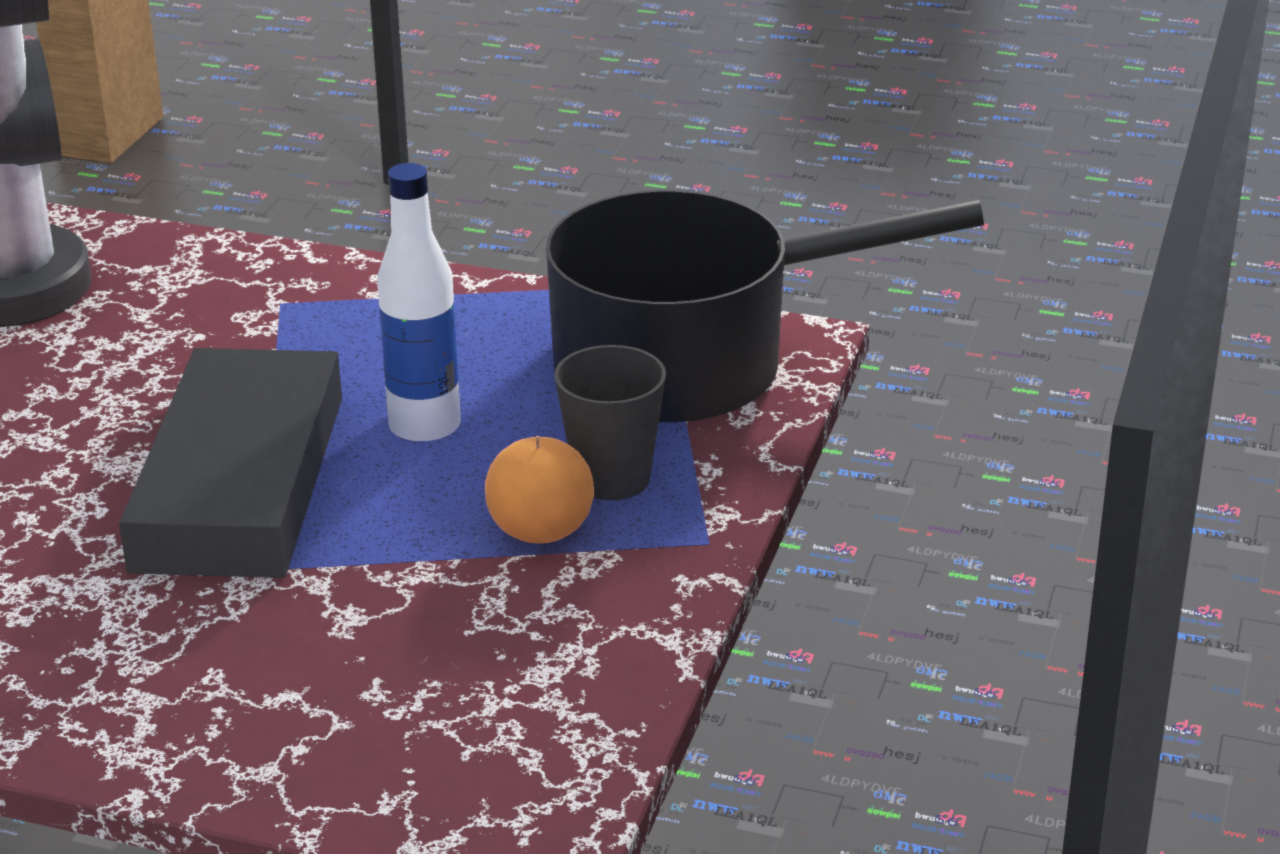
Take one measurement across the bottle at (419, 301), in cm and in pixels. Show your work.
Real size: about 5.9 cm
Edge pixels: (379, 304), (453, 299)
Apparent size = sqrt((453 - 379)^2 + (304 - 299)^2) = 74 px
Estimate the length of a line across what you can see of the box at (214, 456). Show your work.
Real size: about 13.1 cm
Edge pixels: (155, 438), (313, 488)
Apparent size = sqrt((313 - 155)^2 + (488 - 438)^2) = 166 px
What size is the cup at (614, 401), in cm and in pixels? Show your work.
Real size: about 12.2 cm
Edge pixels: (605, 345), (630, 497)
Apparent size = sqrt((630 - 605)^2 + (497 - 345)^2) = 154 px
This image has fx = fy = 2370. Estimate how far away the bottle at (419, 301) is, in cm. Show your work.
Distance = focal length * real size / apparent size = 2370 * 5.9 / 74 = 189.0 cm
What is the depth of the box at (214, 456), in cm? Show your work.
Distance = focal length * real size / apparent size = 2370 * 13.1 / 166 = 187.0 cm
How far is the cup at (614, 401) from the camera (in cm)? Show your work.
Distance = focal length * real size / apparent size = 2370 * 12.2 / 154 = 187.8 cm
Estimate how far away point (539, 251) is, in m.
3.75
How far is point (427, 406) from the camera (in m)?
1.93
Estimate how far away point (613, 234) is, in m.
2.07
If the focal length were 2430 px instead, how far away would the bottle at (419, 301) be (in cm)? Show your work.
Distance = focal length * real size / apparent size = 2430 * 5.9 / 74 = 193.7 cm
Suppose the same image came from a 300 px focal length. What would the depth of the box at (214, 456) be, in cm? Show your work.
Distance = focal length * real size / apparent size = 300 * 13.1 / 166 = 23.7 cm
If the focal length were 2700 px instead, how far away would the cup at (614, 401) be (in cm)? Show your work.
Distance = focal length * real size / apparent size = 2700 * 12.2 / 154 = 213.9 cm
